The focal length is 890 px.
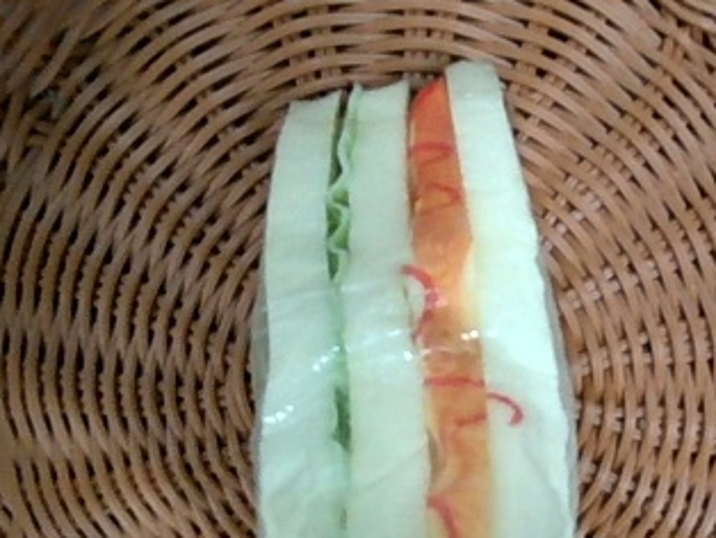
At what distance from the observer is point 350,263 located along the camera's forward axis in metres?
0.16

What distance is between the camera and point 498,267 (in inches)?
6.00

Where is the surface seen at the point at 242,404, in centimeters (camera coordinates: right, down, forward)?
(-2.8, 3.4, 22.4)

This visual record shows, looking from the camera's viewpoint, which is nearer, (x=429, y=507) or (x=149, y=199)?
(x=429, y=507)

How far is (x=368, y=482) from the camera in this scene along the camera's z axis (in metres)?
0.13

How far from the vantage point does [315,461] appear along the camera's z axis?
0.14 meters

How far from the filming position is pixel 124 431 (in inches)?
9.00

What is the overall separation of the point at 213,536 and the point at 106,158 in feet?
0.32

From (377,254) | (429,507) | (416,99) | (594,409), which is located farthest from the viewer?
(594,409)

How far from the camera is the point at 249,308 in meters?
0.22

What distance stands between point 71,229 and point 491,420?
12.9cm

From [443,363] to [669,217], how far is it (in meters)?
0.09

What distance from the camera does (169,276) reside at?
0.22 metres

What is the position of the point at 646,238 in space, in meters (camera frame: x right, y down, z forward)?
(0.069, -0.007, 0.204)

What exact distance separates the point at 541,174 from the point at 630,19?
42 mm

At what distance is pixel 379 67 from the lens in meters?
0.21

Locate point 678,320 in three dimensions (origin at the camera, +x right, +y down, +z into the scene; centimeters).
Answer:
(7.8, 1.2, 20.7)

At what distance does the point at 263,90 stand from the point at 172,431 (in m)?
0.09

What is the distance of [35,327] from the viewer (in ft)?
0.75

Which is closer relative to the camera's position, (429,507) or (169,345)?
(429,507)

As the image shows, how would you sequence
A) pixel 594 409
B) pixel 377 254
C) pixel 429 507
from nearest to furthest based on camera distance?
pixel 429 507, pixel 377 254, pixel 594 409

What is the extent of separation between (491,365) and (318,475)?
0.03m

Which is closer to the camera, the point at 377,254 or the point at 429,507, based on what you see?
the point at 429,507
